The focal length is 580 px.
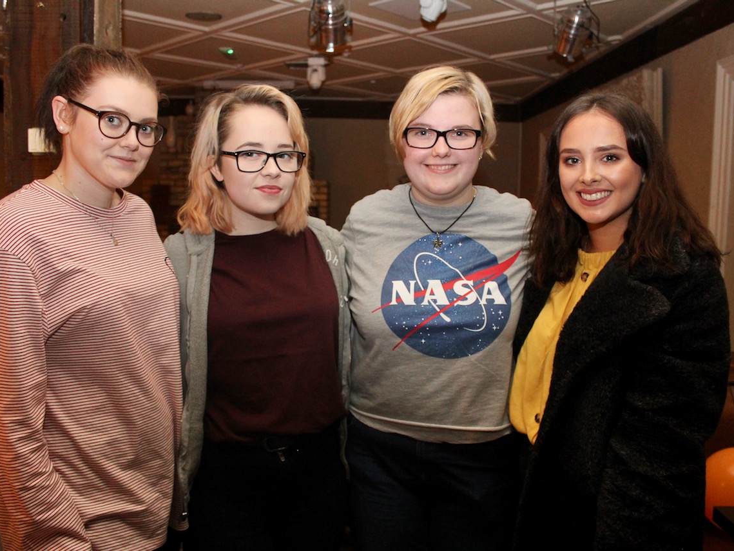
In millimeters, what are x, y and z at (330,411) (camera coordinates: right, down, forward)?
(-97, 366, 1571)

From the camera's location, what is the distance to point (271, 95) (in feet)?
5.25

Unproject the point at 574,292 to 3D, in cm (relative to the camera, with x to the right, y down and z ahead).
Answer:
(53, 4, 147)

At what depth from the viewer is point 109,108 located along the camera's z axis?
1237mm

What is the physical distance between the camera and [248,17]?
447 cm

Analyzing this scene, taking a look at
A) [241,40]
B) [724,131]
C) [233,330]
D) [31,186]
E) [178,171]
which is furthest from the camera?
[178,171]

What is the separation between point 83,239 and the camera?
121 centimetres

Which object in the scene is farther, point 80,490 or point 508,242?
point 508,242

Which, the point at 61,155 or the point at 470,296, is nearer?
the point at 61,155

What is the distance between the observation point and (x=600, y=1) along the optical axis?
13.0ft

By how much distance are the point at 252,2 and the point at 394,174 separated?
4753 mm

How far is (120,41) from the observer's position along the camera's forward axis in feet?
6.45

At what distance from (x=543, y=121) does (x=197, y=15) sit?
4.65m

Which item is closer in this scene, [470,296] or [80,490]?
[80,490]

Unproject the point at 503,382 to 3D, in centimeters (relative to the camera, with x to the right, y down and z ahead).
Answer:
(36, 28, 155)

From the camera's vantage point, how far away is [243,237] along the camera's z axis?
63.2 inches

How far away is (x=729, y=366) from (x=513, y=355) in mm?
532

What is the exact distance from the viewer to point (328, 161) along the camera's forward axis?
867 centimetres

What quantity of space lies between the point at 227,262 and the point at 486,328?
0.71m

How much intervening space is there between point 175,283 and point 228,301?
14 centimetres

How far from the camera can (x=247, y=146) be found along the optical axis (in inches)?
60.8

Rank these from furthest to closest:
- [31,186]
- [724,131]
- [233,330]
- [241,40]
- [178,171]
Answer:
[178,171]
[241,40]
[724,131]
[233,330]
[31,186]

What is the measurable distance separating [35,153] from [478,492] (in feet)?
5.38
